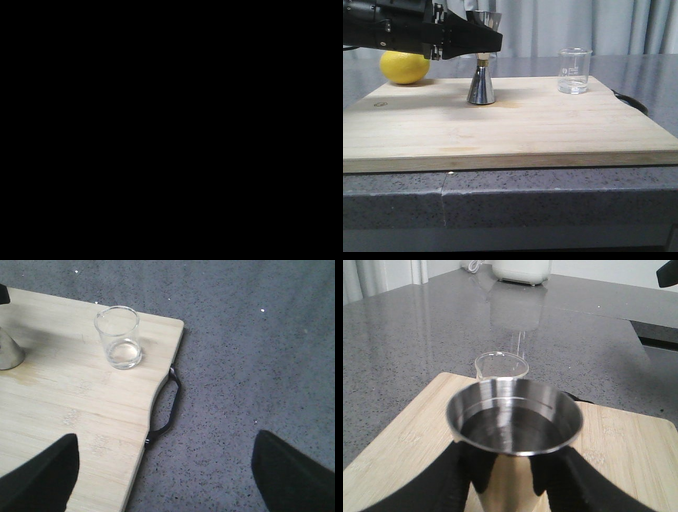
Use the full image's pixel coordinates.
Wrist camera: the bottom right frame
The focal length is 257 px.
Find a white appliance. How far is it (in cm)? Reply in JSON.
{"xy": [521, 270], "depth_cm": 89.6}
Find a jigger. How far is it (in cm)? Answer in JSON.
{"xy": [515, 418], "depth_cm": 11.3}
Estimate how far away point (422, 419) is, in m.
0.25
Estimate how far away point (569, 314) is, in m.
0.68
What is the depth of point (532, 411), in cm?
11.2
